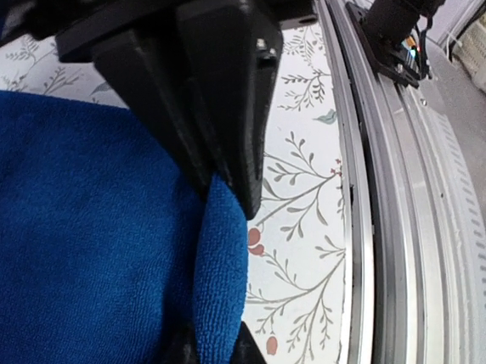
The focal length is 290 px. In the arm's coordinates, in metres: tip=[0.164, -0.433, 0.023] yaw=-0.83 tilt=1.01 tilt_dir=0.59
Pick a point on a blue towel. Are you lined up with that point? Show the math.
Blue towel: at (84, 251)
Going straight down, the gripper lands at: (214, 332)
Offset right in the image ≈ -0.051 m
Offset up in the image ≈ 0.029 m
Image right, in the arm's axes = (cos(yaw), sin(yaw)) = (cos(-0.83), sin(-0.83)) = (0.675, -0.738)
Image up, in the arm's axes = (-sin(yaw), cos(yaw)) = (0.738, 0.675)
Move = offset right × image right + offset up × image up = -0.051 × (0.675, -0.738) + 0.029 × (0.738, 0.675) = (-0.013, 0.057) m
Goal = tip + move = (0.164, -0.433) + (-0.013, 0.057) = (0.151, -0.376) m
Length of the move = √((-0.013)² + 0.057²) = 0.058 m
Lined up (within 0.02 m)? 0.058 ≥ 0.02, so no
